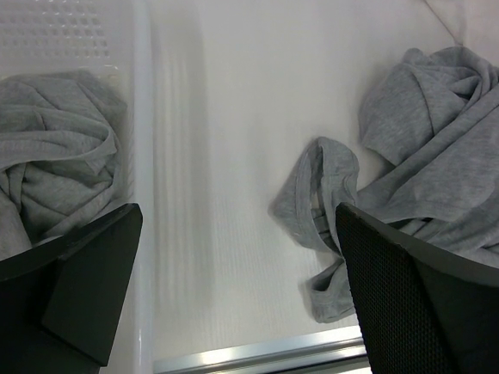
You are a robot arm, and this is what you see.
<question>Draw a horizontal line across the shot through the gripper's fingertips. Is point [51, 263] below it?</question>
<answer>yes</answer>
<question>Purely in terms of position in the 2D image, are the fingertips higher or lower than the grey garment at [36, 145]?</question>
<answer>lower</answer>
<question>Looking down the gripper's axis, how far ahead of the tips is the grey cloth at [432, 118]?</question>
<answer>~173 mm</answer>
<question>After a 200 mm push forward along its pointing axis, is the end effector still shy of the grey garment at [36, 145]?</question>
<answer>no</answer>
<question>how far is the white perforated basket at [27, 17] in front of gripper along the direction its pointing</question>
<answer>~211 mm</answer>
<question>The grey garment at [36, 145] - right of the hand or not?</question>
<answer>no</answer>
